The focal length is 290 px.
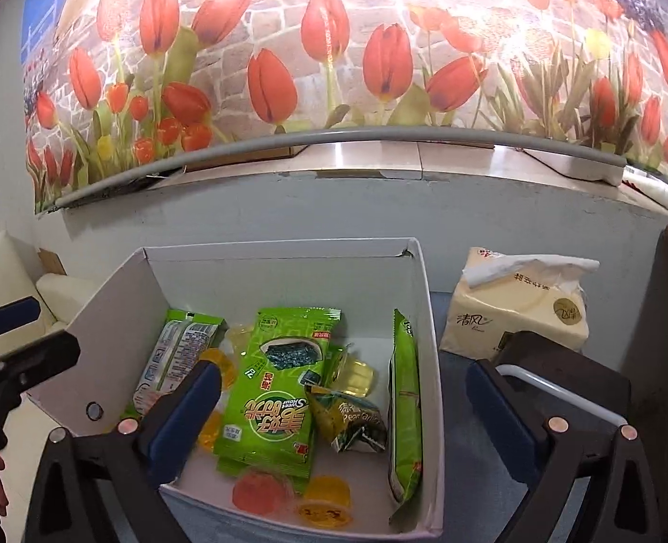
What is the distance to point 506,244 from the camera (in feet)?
1.209

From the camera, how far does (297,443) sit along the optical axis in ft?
0.608

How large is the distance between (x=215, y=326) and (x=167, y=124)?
0.305m

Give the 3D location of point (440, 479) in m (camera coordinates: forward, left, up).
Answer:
(0.086, -0.040, -0.079)

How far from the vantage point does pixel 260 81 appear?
30.5 centimetres

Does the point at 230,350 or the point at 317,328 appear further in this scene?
the point at 230,350

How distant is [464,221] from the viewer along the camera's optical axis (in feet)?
1.215

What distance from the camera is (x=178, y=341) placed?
28.6cm

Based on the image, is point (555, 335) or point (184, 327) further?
point (184, 327)

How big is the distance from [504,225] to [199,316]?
41.3 centimetres

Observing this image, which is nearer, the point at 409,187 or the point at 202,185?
the point at 409,187

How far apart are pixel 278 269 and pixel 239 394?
11.5 centimetres

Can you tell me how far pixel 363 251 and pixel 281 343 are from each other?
0.348ft

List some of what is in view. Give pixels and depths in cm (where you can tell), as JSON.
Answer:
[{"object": "clear lidded container", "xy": [556, 393]}, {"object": "white cardboard box", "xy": [430, 378]}, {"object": "tissue pack", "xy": [518, 311], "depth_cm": 20.9}]

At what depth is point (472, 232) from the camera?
375 mm

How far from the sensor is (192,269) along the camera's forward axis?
0.281m

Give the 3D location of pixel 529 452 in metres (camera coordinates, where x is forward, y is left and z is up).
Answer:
(0.057, -0.055, -0.051)

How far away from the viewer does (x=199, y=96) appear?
1.052 ft
